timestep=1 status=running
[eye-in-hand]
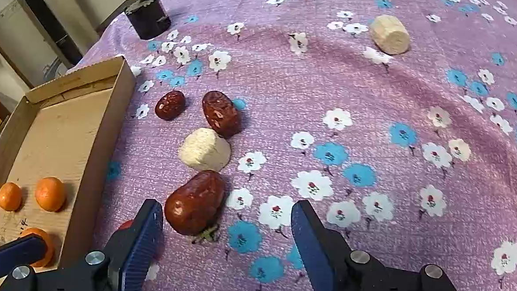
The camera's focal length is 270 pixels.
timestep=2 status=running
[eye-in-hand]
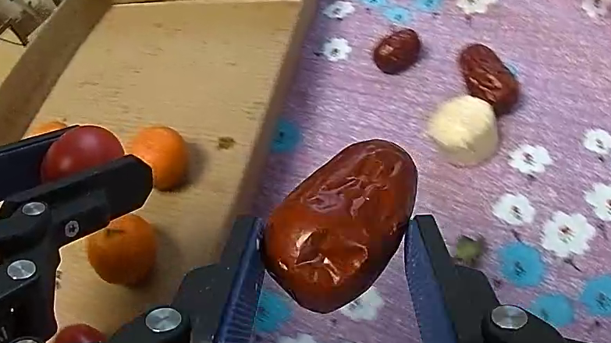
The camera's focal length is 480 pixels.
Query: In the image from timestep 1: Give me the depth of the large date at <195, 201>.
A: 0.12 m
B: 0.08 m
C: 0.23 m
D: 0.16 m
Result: D
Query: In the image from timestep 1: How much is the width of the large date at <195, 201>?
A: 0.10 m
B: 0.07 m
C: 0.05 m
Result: C
